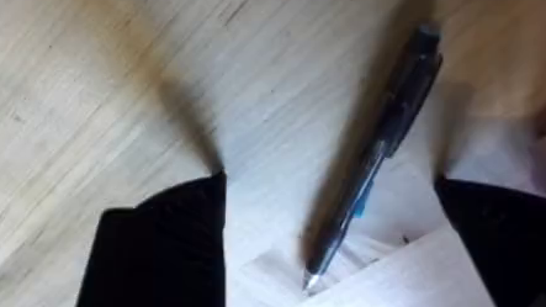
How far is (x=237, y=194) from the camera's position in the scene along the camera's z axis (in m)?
0.21

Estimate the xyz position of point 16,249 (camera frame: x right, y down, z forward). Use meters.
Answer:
(-0.135, 0.051, 0.223)

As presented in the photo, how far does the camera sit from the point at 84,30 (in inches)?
6.66

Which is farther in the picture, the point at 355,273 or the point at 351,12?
the point at 355,273

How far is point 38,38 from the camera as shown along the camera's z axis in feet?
0.56

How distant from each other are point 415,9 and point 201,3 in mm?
80

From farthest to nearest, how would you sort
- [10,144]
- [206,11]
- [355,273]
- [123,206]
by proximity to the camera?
[355,273] > [123,206] > [10,144] > [206,11]

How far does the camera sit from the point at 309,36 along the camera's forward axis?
0.18 m

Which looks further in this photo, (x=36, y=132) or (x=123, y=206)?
(x=123, y=206)

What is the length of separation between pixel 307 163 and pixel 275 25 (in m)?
0.07

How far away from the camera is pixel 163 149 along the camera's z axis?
0.652ft

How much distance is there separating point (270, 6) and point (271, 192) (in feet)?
0.28

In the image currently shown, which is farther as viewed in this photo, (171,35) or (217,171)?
(217,171)

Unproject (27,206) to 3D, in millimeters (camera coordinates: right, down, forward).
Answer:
(-121, 26, 209)

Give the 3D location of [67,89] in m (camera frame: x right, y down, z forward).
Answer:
(-0.086, -0.027, 0.181)

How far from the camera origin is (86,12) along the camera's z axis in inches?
6.53

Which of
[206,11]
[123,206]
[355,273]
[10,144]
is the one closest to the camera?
[206,11]

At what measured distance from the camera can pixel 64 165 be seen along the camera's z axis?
0.20 metres

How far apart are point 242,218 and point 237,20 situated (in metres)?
0.10

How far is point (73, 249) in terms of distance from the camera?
0.740 ft

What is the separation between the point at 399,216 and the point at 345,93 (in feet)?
0.25

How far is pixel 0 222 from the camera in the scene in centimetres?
21.3

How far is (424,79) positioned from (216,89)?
3.22 inches
